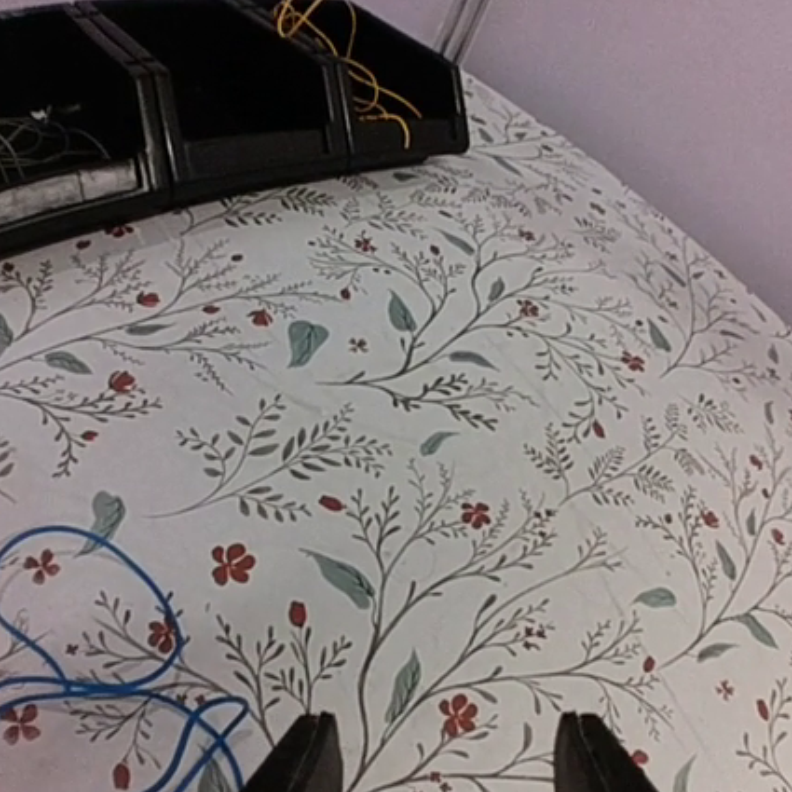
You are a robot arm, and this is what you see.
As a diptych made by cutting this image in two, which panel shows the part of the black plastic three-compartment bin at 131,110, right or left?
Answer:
left
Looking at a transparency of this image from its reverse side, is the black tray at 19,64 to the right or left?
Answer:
right
